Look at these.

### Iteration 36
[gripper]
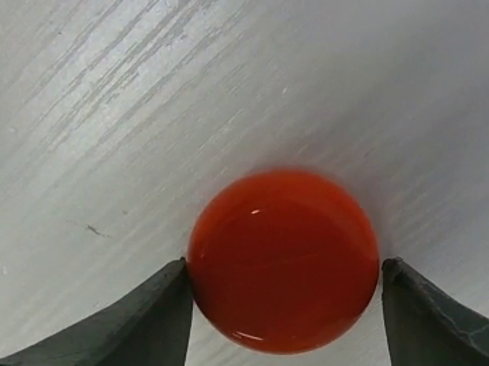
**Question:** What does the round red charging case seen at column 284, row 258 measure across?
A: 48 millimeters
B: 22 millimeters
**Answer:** A


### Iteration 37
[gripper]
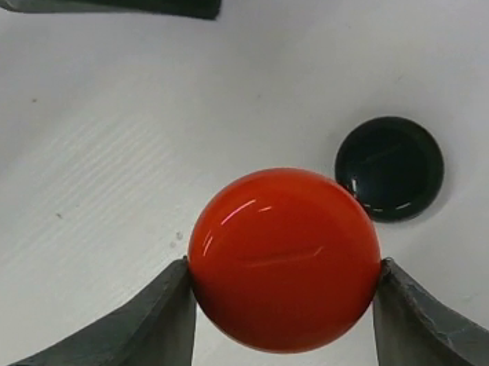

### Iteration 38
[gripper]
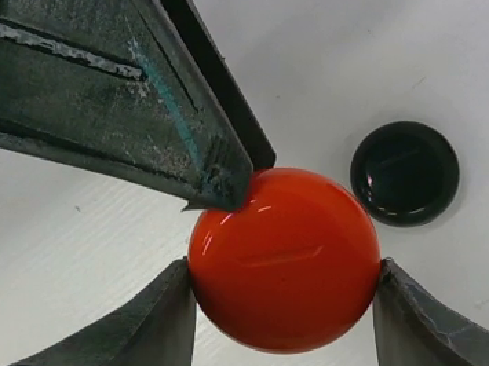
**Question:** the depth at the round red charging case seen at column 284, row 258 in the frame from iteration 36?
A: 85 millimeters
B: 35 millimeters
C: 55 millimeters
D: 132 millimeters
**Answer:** D

